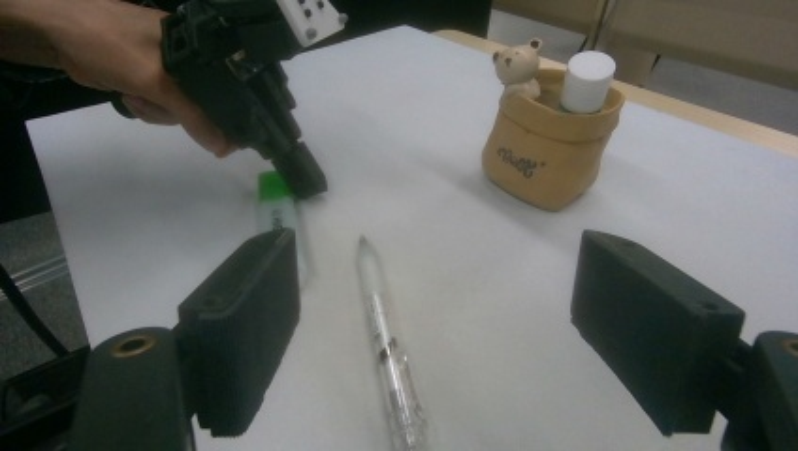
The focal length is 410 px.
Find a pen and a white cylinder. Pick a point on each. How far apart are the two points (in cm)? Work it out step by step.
Pen: pixel (386, 339), depth ≈ 20.8 cm
White cylinder: pixel (586, 81), depth ≈ 23.0 cm
Difference across the image ≈ 17.9 cm
Depth difference = 23.0 − 20.8 = 2.2 cm
Straight-line distance = √(difference across the image² + depth difference²) = √(17.9² + 2.2²) = 18.0 cm
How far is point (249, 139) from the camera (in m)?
0.253
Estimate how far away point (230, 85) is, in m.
0.234
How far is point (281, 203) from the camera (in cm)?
29.4
